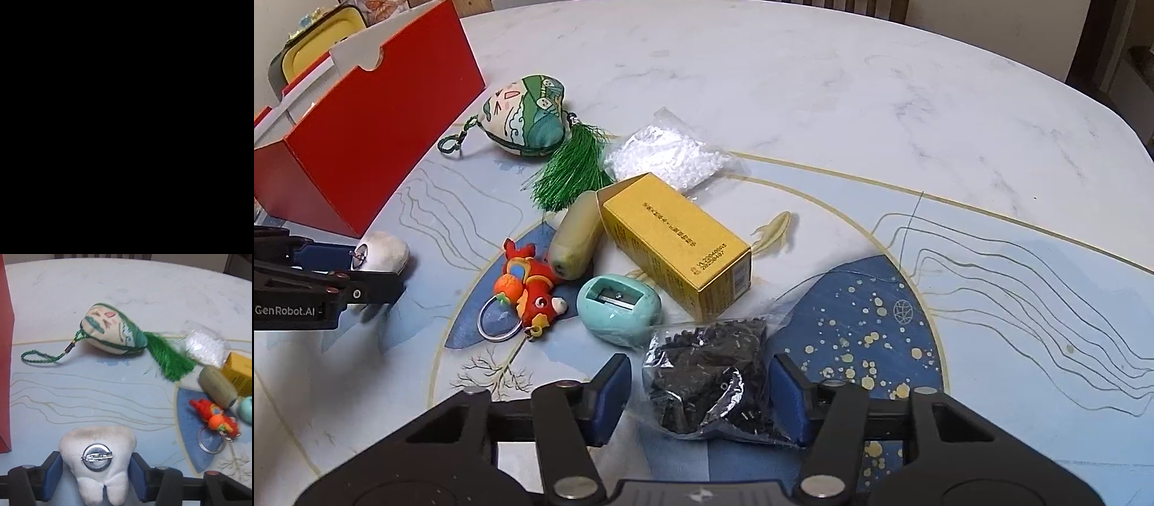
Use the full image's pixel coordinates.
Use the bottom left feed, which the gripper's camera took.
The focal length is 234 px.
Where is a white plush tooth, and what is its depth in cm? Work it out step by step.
Location: (99, 462)
Opposite edges: (97, 426), (99, 504)
Span in the image = √((99 - 97)² + (504 - 426)²) = 78 px
Physical span ≈ 5.1 cm
Depth = focal length × physical span / span in the image = 234 × 5.1 / 78 = 15.3 cm
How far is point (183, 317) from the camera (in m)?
0.313
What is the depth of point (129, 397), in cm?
22.0
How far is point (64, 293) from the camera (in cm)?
34.1
